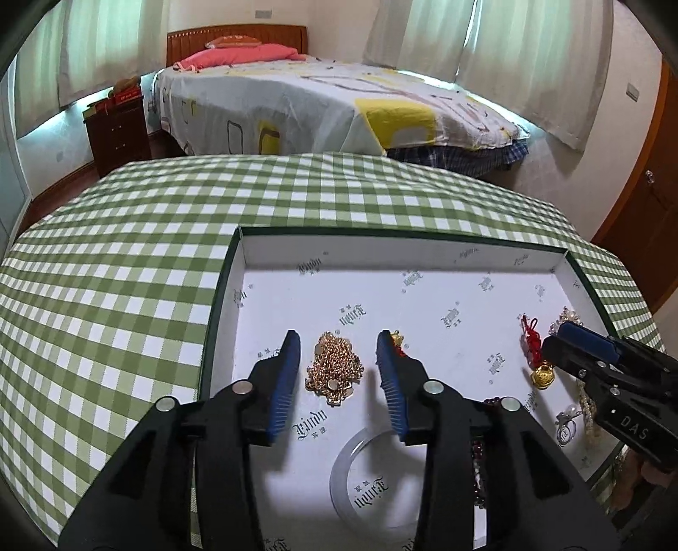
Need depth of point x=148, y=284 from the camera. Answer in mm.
about 159 mm
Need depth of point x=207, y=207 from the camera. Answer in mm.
about 225 mm
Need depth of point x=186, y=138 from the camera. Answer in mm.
about 929 mm
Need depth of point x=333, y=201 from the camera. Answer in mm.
about 254 mm
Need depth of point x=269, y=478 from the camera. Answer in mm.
about 94 mm
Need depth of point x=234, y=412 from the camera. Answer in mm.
about 64 mm
